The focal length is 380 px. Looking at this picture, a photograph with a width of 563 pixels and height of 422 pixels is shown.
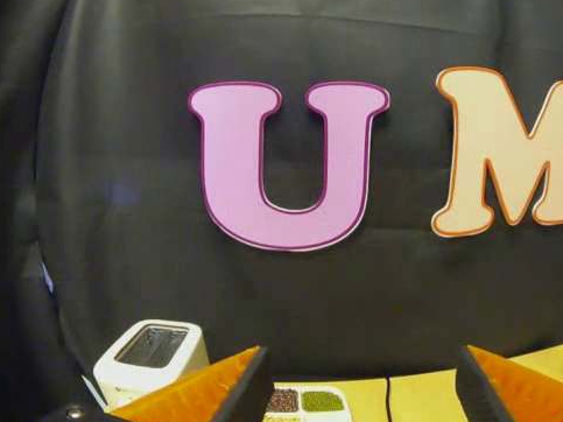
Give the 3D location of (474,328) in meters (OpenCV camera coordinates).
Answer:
(0.347, 0.259, 0.597)

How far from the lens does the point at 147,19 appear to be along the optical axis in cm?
54.7

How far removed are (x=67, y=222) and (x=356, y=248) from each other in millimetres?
527

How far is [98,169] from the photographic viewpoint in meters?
0.60

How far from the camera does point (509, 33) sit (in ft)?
1.53

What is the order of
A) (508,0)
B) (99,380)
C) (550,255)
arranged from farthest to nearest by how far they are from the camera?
(550,255)
(508,0)
(99,380)

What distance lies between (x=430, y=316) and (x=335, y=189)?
0.31 m

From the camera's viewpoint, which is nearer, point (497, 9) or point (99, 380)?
point (99, 380)

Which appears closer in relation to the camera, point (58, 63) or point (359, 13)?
point (359, 13)

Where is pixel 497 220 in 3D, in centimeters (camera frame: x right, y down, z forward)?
(34.9, 2.4, 53.5)

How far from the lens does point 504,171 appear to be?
0.51 metres

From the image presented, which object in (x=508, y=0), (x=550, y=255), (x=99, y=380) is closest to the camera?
(x=99, y=380)

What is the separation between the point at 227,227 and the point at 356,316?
0.27 m

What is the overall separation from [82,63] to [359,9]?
19.75 inches

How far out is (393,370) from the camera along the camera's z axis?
0.64 meters

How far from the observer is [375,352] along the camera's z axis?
24.61 inches

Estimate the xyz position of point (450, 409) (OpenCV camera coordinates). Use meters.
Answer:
(0.251, 0.381, 0.485)

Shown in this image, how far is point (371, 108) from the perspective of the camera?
51.6 cm

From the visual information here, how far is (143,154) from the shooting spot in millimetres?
587

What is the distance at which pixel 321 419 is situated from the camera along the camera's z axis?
50.0cm

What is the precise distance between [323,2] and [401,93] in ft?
0.70

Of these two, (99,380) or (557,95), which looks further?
(557,95)

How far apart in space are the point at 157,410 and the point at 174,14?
64.5 centimetres
